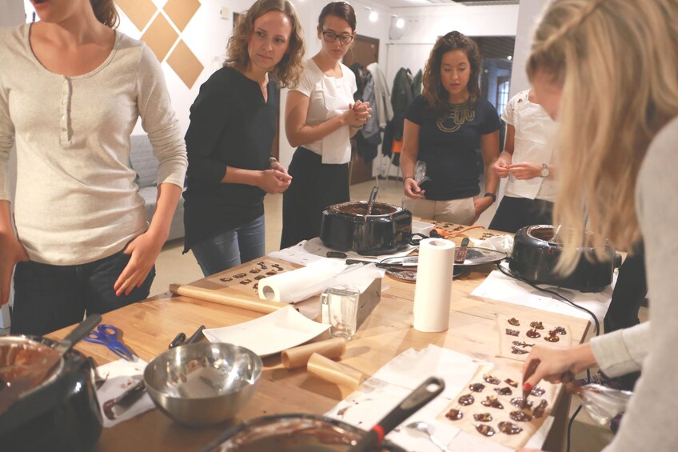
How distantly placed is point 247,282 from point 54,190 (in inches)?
23.1

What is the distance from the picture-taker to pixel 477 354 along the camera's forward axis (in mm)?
1273

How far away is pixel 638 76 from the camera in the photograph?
0.61 metres

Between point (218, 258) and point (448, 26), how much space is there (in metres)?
7.10

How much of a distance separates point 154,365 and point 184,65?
187 inches

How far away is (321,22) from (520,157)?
1164mm

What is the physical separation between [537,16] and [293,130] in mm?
1949

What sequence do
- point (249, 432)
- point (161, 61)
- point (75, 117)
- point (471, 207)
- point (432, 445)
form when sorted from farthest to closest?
point (161, 61), point (471, 207), point (75, 117), point (432, 445), point (249, 432)

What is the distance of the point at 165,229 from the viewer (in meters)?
1.53

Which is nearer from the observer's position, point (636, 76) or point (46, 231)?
point (636, 76)

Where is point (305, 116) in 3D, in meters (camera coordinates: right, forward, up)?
(-0.16, 2.66, 0.53)

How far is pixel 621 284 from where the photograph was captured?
97.2 inches

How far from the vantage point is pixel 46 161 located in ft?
4.62

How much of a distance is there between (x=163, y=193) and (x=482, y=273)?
3.56 feet

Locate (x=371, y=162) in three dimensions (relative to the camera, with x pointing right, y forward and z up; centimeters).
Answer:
(53, 892, 104)

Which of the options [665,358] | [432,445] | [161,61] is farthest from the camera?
[161,61]

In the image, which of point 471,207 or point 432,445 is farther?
point 471,207

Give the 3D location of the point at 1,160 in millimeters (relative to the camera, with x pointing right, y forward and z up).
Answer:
(-900, 1465, 175)

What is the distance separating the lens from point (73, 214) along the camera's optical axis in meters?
1.43

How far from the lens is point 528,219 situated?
2643 millimetres

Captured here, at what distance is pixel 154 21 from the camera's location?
483cm

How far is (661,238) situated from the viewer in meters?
0.53

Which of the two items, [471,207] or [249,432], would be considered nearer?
[249,432]
